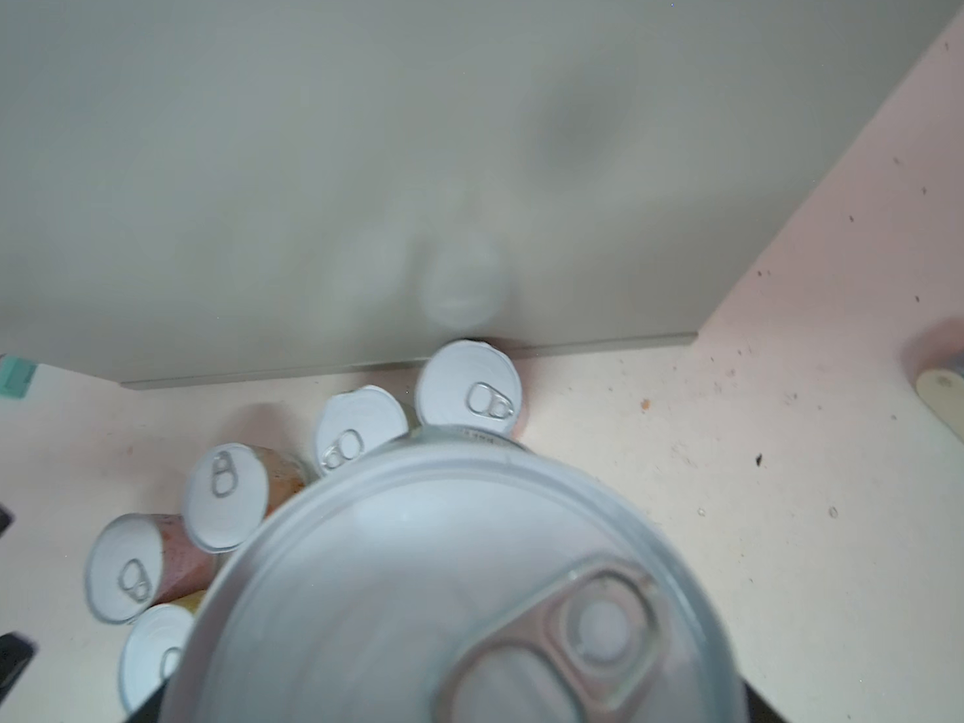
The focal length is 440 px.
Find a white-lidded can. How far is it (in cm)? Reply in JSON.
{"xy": [361, 422], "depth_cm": 32.3}
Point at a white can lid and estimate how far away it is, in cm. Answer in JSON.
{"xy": [226, 493], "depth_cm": 33.6}
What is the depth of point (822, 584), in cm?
27.8
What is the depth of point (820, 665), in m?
0.268
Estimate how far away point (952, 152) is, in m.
0.325
